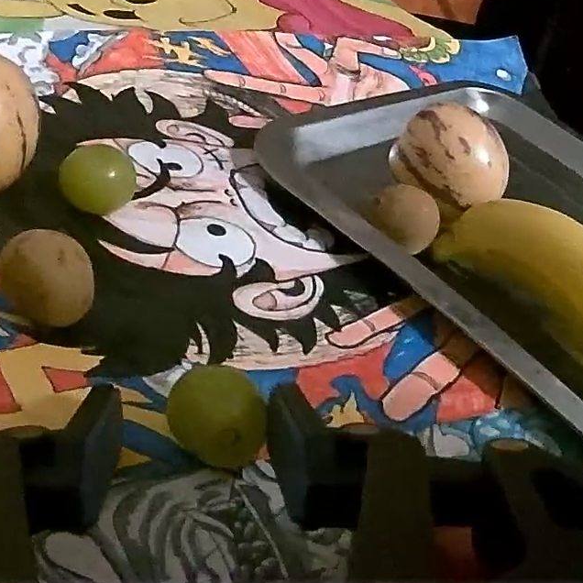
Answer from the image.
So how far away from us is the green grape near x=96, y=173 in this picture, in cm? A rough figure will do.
24
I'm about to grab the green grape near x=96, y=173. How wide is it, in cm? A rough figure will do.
3
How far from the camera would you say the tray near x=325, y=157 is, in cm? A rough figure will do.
31
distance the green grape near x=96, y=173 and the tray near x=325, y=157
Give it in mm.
122
